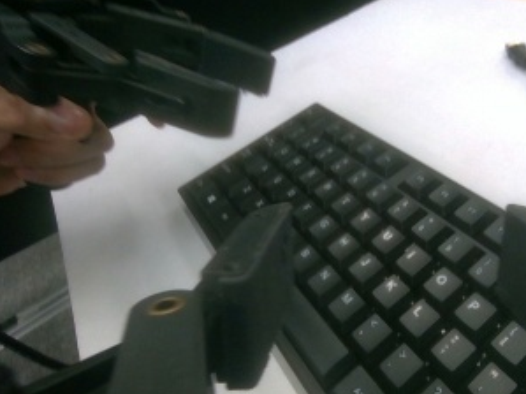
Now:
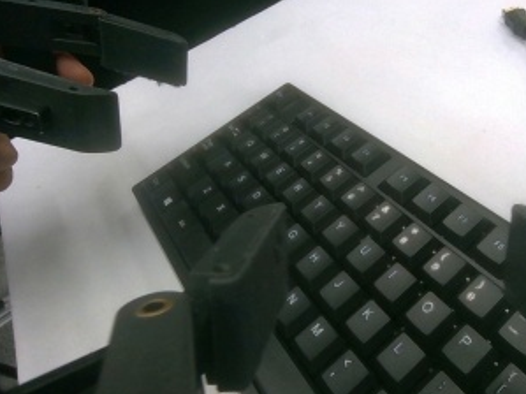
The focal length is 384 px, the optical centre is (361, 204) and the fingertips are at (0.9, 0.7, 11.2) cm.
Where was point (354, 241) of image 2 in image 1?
[377, 229]
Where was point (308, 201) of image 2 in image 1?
[337, 197]
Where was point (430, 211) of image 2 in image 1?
[443, 205]
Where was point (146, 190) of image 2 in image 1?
[191, 191]
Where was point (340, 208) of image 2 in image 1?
[365, 203]
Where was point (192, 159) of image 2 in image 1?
[232, 164]
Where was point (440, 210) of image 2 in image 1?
[452, 204]
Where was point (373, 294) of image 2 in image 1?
[395, 270]
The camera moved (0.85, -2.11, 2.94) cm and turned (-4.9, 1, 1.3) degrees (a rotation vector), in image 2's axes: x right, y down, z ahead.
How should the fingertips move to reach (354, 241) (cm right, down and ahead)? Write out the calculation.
In image 1: (377, 229)
Lens distortion: small
Corrected for the turn = (377, 229) rotated by (4.9, -1, -1.3) degrees = (370, 196)
Shift in y = 196 - 241 = -45 px
Pixels from centre = 196 - 204 = -8 px
Depth = (focal length × move down - pixels from centre × move ahead) / shift = (384 × (-2.11) - (-8) × 2.94) / (-45) = (-810.24 - (-23.52)) / (-45) = -786.72 / (-45) = 17.5 cm
Right of the camera = (x - centre x) × depth / focal length = (354 - 361) × 17.5 / 384 = -0.3 cm
Down from the camera = (y - centre y) × depth / focal length = (241 - 204) × 17.5 / 384 = 1.7 cm
From the fingertips = (right, down, depth) - fingertips = (-0.3, 1.7, 17.5) - (0.9, 0.7, 11.2) = (-1.2, 1.0, 6.3) cm
If I closed now, would that point be between the fingertips? no
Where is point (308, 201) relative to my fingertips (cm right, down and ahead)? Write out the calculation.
In image 1: (337, 197)
Lens distortion: small
Corrected for the turn = (337, 197) rotated by (4.9, -1, -1.3) degrees = (330, 165)
Shift in y = 165 - 201 = -36 px
Pixels from centre = 165 - 204 = -39 px
Depth = (focal length × move down - pixels from centre × move ahead) / shift = (384 × (-2.11) - (-39) × 2.94) / (-36) = (-810.24 - (-114.66)) / (-36) = -695.58 / (-36) = 19.3 cm
Right of the camera = (x - centre x) × depth / focal length = (308 - 361) × 19.3 / 384 = -2.7 cm
Down from the camera = (y - centre y) × depth / focal length = (201 - 204) × 19.3 / 384 = -0.2 cm
From the fingertips = (right, down, depth) - fingertips = (-2.7, -0.2, 19.3) - (0.9, 0.7, 11.2) = (-3.6, -0.9, 8.1) cm
If I closed now, would that point be between the fingertips? no
